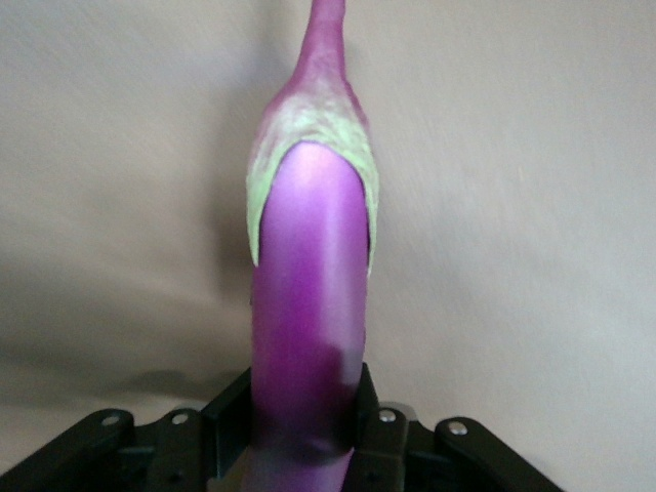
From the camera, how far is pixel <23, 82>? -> 10.9 centimetres
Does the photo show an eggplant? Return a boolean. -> True
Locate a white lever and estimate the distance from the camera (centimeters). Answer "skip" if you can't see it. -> skip
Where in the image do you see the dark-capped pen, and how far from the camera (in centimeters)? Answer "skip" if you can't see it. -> skip
